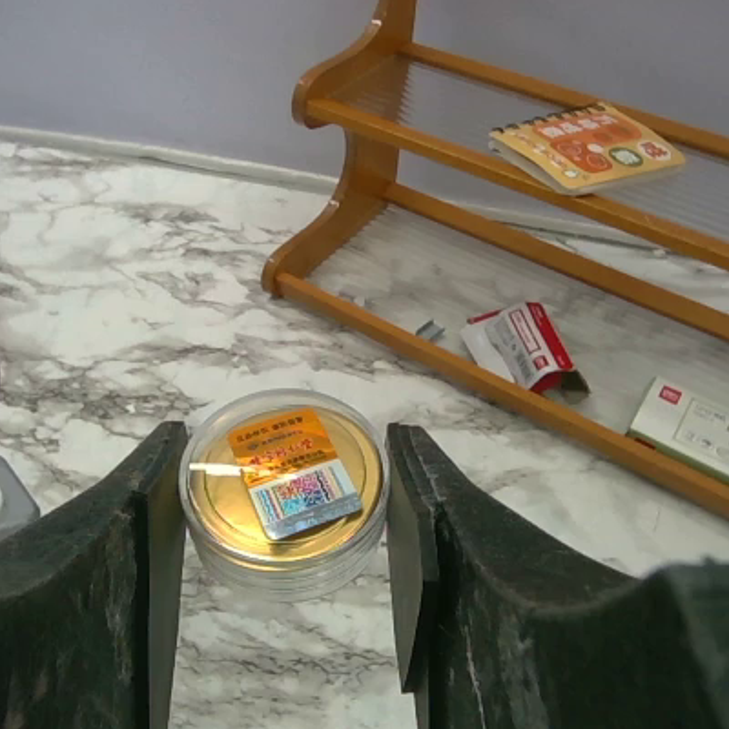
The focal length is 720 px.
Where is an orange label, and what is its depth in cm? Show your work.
Position in the image: (281, 445)
Opposite edges: (237, 461), (323, 430)
Apparent span = √((323 - 237)² + (461 - 430)²) = 91 px
Real span ≈ 1.8 cm
Depth = focal length · real span / apparent span = 720 · 1.8 / 91 = 14.2 cm
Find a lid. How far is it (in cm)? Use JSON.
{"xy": [217, 500], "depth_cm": 13.1}
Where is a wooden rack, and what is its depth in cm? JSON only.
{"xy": [370, 71], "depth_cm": 55.4}
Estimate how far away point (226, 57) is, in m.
0.683
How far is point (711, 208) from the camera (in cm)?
44.2
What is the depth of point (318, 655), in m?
0.390
